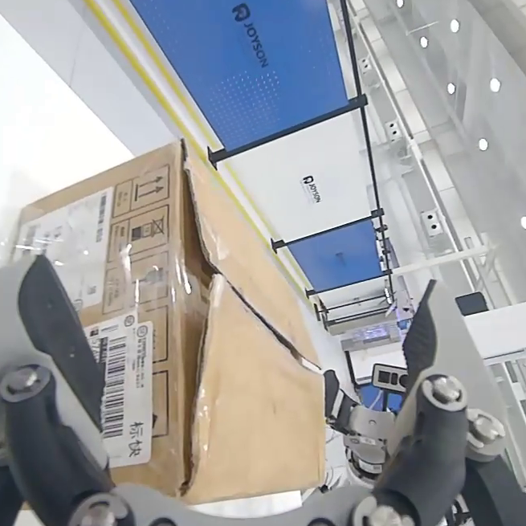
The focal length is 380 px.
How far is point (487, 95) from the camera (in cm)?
578.9
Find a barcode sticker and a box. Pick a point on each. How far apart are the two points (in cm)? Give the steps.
Barcode sticker: pixel (126, 375), depth: about 21.2 cm
Box: pixel (152, 220), depth: about 25.6 cm
Gap in the image plane: about 9.2 cm
Depth gap = 25.6 - 21.2 = 4.4 cm
Straight-line distance = sqrt(gap in the image plane^2 + depth gap^2) = sqrt(9.2^2 + 4.4^2) = 10.2 cm
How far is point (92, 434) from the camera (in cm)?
8.3
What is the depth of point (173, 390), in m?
0.199
